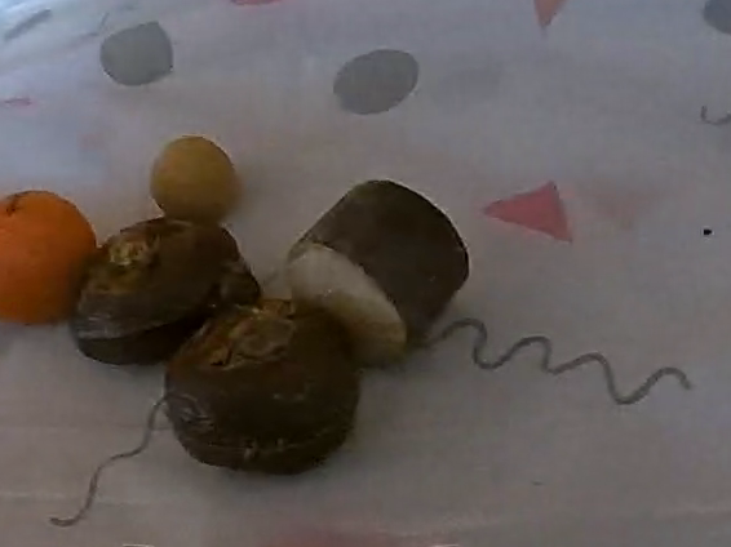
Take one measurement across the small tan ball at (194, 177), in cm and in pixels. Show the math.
Physical size ≈ 2.6 cm
Opposite edges: (151, 171), (241, 184)
Size in the image = √((241 − 151)² + (184 − 171)²) = 91 px
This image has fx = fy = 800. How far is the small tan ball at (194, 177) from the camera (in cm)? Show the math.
Distance = focal length × physical size ÷ size in the image = 800 × 2.6 ÷ 91 = 22.9 cm
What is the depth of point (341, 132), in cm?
24.5
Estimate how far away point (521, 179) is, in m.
0.21
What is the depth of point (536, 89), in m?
0.23
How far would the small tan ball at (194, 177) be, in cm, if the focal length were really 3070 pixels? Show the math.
Distance = focal length × physical size ÷ size in the image = 3070 × 2.6 ÷ 91 = 87.7 cm
